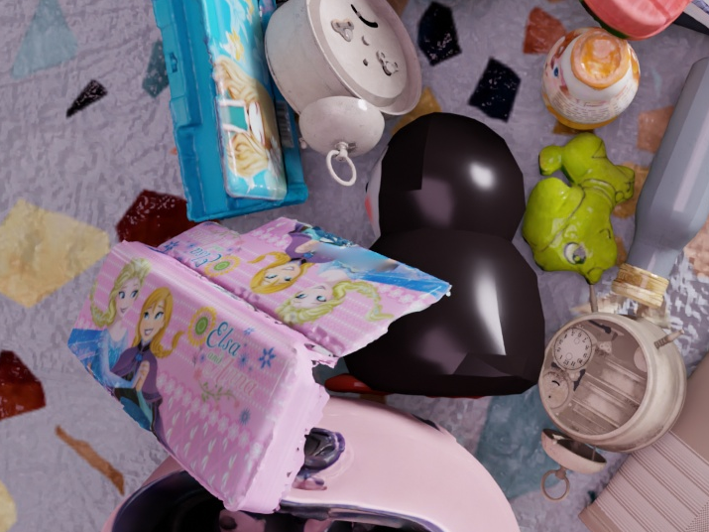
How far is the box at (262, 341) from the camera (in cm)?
51.5
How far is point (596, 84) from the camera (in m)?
0.555
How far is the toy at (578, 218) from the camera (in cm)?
62.6
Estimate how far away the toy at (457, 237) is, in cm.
58.1
